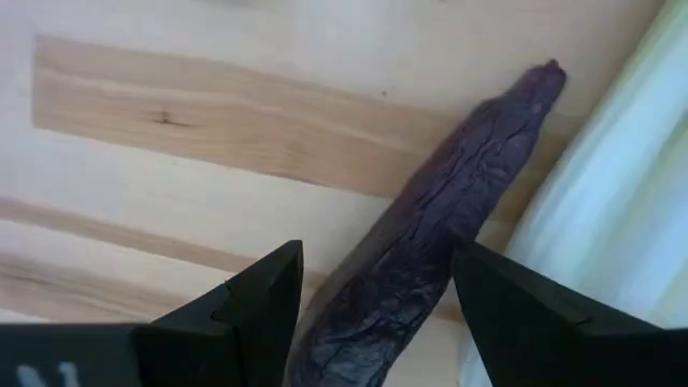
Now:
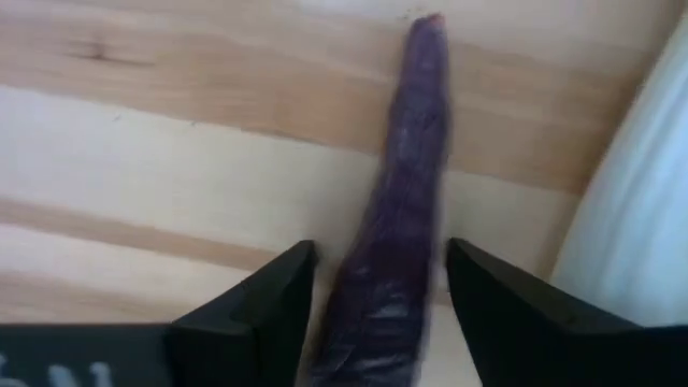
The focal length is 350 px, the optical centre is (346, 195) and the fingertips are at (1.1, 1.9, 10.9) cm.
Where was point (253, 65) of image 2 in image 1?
[274, 127]
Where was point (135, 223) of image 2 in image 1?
[185, 241]
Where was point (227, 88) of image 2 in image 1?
[255, 144]
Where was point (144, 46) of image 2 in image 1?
[196, 114]
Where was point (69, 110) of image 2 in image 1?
[141, 156]
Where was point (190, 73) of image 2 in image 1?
[229, 133]
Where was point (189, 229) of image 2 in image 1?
[223, 246]
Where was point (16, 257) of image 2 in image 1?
[99, 263]
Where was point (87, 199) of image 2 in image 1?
[150, 221]
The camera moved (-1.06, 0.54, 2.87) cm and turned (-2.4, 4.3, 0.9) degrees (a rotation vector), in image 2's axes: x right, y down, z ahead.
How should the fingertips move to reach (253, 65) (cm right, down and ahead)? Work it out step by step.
Match in image 1: (274, 127)
Lens distortion: small
Corrected for the turn = (274, 127) rotated by (2.4, -4.3, -0.9) degrees = (244, 112)
Shift in y = 112 - 65 = 47 px
Pixels from centre = 112 - 195 = -83 px
Depth = (focal length * move down - pixels from centre * move ahead) / shift = (350 * 0.54 - (-83) * 2.87) / 47 = (189 - (-238.21)) / 47 = 427.21 / 47 = 9.1 cm
Right of the camera = (x - centre x) * depth / focal length = (253 - 346) * 9.1 / 350 = -2.4 cm
Down from the camera = (y - centre y) * depth / focal length = (65 - 195) * 9.1 / 350 = -3.4 cm
Offset = (right, down, depth) - fingertips = (-2.4, -3.4, 9.1) - (1.1, 1.9, 10.9) = (-3.5, -5.3, -1.8) cm
Would closing now pinch that exact spot? no
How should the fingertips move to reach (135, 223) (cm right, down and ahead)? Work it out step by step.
Match in image 1: (185, 241)
Lens distortion: small
Corrected for the turn = (185, 241) rotated by (2.4, -4.3, -0.9) degrees = (154, 230)
Shift in x = 154 - 135 = 19 px
Pixels from centre = 154 - 346 = -192 px
Depth = (focal length * move right - pixels from centre * move ahead) / shift = (350 * (-1.06) - (-192) * 2.87) / 19 = (-371 - (-551.04)) / 19 = 180.04 / 19 = 9.5 cm
Right of the camera = (x - centre x) * depth / focal length = (135 - 346) * 9.5 / 350 = -5.7 cm
Down from the camera = (y - centre y) * depth / focal length = (223 - 195) * 9.5 / 350 = 0.8 cm
Offset = (right, down, depth) - fingertips = (-5.7, 0.8, 9.5) - (1.1, 1.9, 10.9) = (-6.8, -1.1, -1.4) cm
Would closing now pinch that exact spot? no
